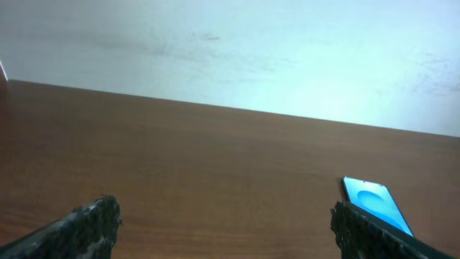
Query: Relative to my gripper, is the phone on the left or the right? Use a full sentence.
Result: To center on the phone, the arm must translate right.
Query: How deep is the phone relative to the fingertips, in the gripper's pointing direction (cm)? No need to be exact. Use a full sentence.
Result: Depth-wise, along the approach, the phone lies in front of the fingers by 23 centimeters.
